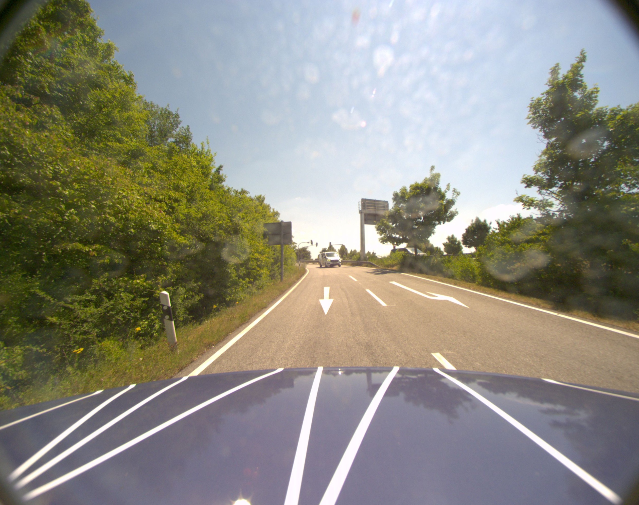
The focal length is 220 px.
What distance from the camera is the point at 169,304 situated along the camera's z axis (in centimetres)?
540

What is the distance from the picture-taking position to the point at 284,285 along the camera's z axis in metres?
13.1

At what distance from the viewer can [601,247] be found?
6.25 meters

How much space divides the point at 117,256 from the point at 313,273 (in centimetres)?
1657

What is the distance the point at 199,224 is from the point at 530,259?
10.8 metres

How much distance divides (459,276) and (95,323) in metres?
14.2

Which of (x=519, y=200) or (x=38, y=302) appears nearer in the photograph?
(x=38, y=302)

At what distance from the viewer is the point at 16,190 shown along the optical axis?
3644mm

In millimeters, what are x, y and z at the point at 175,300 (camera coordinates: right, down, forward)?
(-3495, 1082, 5392)

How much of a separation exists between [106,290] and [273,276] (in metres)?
11.6

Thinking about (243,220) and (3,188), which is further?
(243,220)

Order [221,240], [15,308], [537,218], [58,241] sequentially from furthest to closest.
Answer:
[537,218] → [221,240] → [58,241] → [15,308]

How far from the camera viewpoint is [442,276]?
14.3 metres

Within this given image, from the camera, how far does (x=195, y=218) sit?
6.40m

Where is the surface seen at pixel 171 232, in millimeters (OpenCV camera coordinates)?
(-3614, -542, 5445)

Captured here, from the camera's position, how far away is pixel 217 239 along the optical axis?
20.4ft

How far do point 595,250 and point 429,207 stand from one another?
10.9 metres

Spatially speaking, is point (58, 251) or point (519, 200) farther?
point (519, 200)

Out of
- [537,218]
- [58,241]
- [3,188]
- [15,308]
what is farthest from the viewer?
[537,218]

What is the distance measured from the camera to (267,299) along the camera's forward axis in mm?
8657

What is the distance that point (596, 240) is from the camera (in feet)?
21.8

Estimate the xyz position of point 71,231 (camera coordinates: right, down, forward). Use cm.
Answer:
(-461, -44, 415)

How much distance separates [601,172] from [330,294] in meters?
10.2
